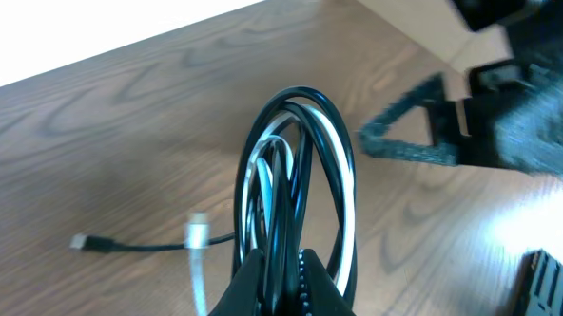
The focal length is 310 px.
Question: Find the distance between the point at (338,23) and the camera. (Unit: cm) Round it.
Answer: about 76 centimeters

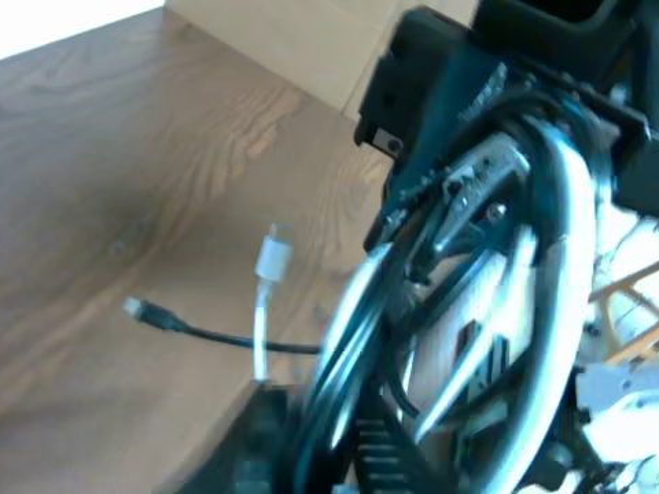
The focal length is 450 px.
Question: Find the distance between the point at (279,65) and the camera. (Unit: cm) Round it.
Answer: about 87 centimeters

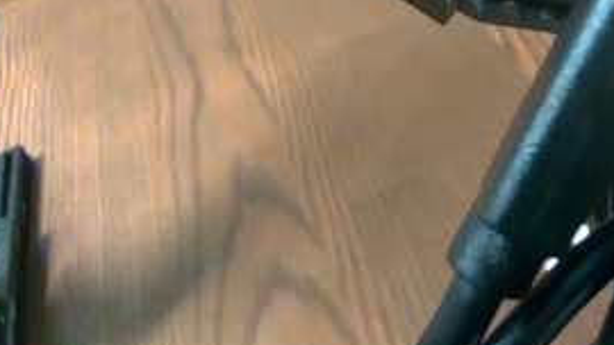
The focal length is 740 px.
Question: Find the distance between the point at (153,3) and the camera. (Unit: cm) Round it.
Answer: about 79 centimeters

